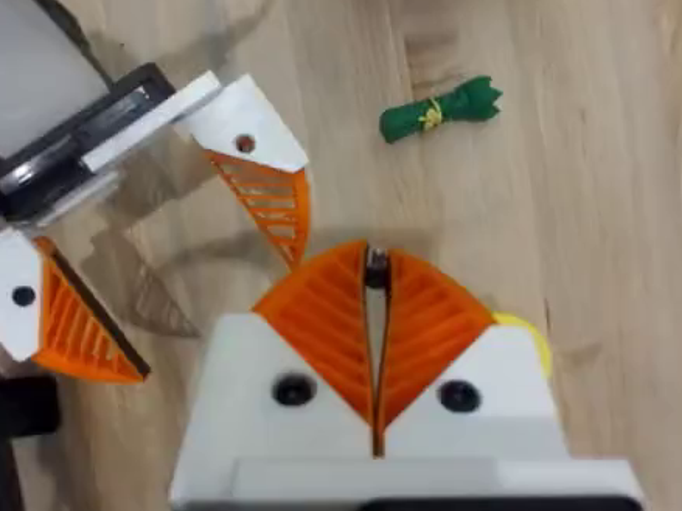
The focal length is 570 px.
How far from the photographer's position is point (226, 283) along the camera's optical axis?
1.520 ft

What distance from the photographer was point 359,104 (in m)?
0.467

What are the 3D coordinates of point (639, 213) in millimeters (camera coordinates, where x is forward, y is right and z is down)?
(494, 264, -37)

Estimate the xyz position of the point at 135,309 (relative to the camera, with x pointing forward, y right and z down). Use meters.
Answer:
(0.457, -0.162, 0.043)

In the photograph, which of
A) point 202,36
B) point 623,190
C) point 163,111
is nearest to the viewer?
point 163,111

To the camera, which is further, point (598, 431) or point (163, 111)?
point (598, 431)

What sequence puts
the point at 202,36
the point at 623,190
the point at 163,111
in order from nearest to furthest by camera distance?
the point at 163,111 → the point at 202,36 → the point at 623,190

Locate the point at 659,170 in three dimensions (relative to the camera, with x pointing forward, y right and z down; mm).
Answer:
(494, 283, -76)

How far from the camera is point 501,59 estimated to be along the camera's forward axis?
1.562 ft

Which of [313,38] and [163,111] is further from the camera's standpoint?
[313,38]

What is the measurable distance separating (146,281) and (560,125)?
1.211 feet

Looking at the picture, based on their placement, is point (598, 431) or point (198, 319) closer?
point (198, 319)

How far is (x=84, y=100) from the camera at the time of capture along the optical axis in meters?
0.255

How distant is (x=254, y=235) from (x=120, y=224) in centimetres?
10.4

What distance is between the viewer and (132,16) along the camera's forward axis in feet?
1.465

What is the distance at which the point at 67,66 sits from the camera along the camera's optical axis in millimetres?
240

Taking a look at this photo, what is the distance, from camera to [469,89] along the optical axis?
0.454 metres

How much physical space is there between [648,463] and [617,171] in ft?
0.870

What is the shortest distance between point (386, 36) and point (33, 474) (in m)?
0.450

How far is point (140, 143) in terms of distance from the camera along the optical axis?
10.73 inches

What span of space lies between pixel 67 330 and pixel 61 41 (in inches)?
5.50

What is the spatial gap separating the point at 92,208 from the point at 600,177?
42.4 centimetres

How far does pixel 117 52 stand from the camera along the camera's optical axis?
1.466ft
